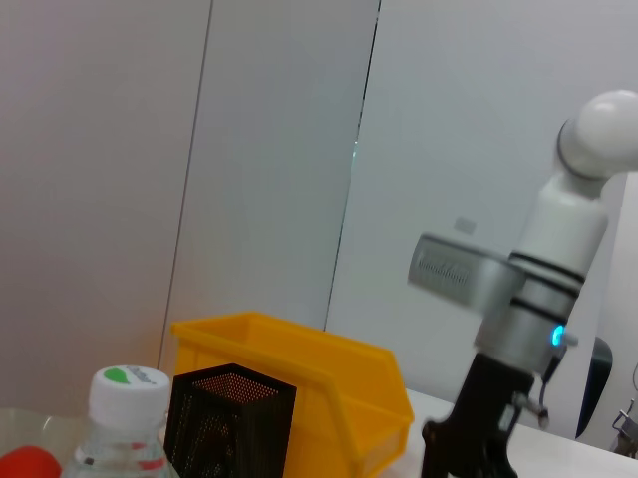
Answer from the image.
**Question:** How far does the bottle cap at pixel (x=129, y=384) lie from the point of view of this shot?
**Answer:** The photo places the bottle cap at pixel (x=129, y=384) at a depth of 0.252 meters.

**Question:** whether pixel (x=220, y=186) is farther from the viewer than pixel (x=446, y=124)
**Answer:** Nope

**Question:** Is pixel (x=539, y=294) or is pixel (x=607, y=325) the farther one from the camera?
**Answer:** Of pixel (x=539, y=294) and pixel (x=607, y=325), the more remote from the camera is pixel (x=607, y=325).

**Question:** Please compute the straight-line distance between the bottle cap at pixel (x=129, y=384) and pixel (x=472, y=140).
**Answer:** The Euclidean distance from the bottle cap at pixel (x=129, y=384) to pixel (x=472, y=140) measures 0.761 meters.

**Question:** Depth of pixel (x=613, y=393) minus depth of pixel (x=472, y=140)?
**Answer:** How much farther pixel (x=613, y=393) is than pixel (x=472, y=140) from the camera: 1.160 meters.

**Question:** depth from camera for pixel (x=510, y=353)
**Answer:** From the viewpoint of this photo, pixel (x=510, y=353) is 0.443 meters away.

